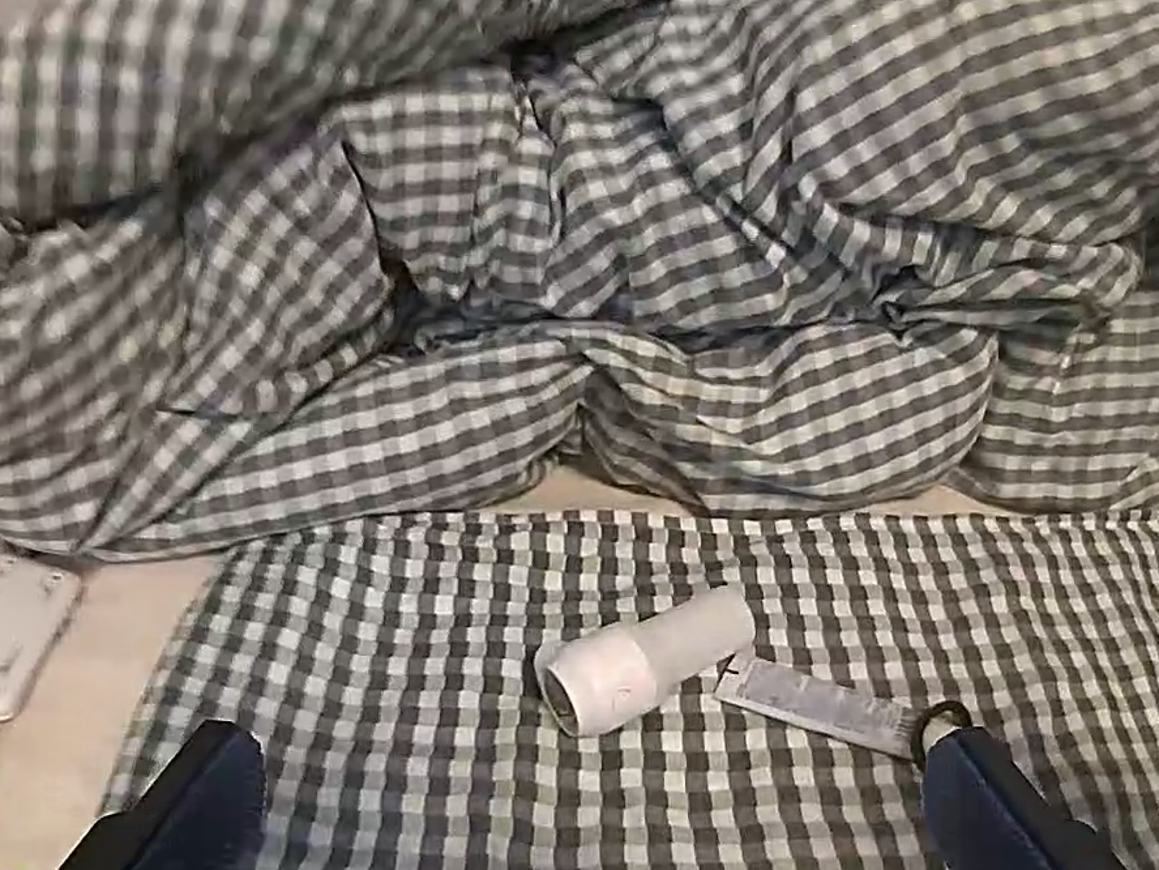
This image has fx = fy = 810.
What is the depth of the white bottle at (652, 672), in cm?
36.2
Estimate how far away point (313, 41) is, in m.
0.295
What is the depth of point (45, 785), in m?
0.302
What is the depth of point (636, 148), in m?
0.414
